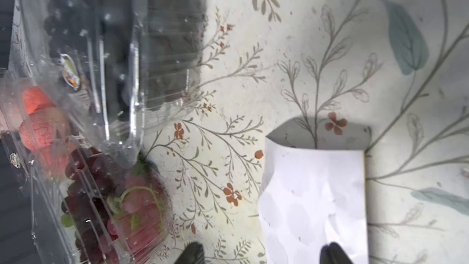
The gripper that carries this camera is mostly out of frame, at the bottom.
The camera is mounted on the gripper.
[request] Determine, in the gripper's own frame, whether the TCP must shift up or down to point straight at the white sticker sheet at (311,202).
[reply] down
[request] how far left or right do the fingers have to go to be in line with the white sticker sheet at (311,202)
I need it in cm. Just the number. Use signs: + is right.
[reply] 2.5
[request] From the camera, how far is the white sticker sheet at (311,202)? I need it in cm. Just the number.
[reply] 14.9
